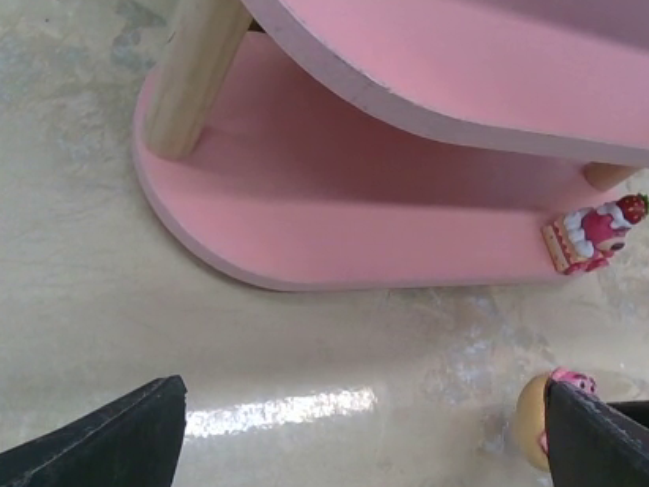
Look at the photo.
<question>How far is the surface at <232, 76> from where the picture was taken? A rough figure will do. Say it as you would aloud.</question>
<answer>forty centimetres</answer>
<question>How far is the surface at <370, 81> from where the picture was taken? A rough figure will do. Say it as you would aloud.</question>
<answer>twenty-one centimetres</answer>
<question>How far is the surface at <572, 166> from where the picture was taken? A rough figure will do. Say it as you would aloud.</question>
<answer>fifty-one centimetres</answer>
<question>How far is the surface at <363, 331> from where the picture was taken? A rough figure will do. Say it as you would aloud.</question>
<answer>thirty-nine centimetres</answer>
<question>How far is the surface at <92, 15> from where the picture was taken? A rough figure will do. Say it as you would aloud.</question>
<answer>forty-one centimetres</answer>
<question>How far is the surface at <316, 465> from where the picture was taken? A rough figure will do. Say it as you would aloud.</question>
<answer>thirty-four centimetres</answer>
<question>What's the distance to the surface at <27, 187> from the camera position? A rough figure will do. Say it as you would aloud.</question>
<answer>thirty-five centimetres</answer>
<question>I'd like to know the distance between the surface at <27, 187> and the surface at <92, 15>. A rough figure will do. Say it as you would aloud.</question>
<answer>thirteen centimetres</answer>
